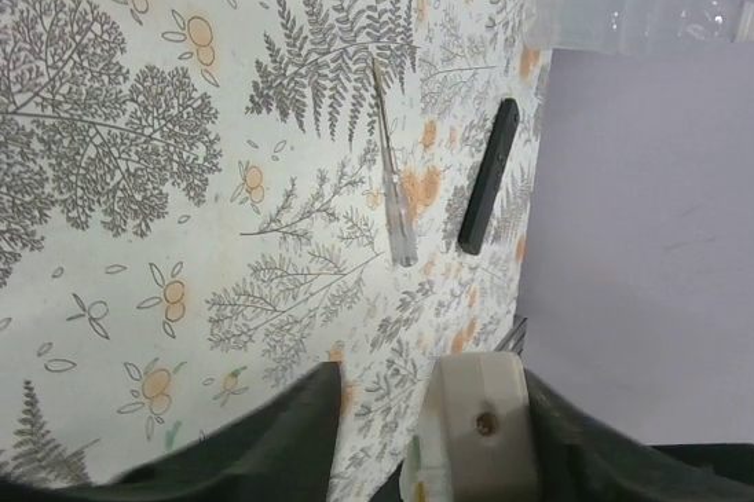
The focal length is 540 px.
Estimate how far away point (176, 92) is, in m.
0.189
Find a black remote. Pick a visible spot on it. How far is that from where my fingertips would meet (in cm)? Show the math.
Where the fingertips would meet: at (424, 377), depth ≈ 14.9 cm
Black remote: at (478, 213), depth ≈ 49.0 cm
Forward = object depth - fingertip depth = 49.0 - 14.9 = 34.1 cm
Right of the fingertips ≈ 4.5 cm
Down from the fingertips ≈ -10.7 cm
Distance = √(forward² + right² + down²) = √(34.1² + 4.5² + (-10.7)²) = 36.0 cm
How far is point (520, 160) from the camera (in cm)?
62.3
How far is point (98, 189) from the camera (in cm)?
17.1
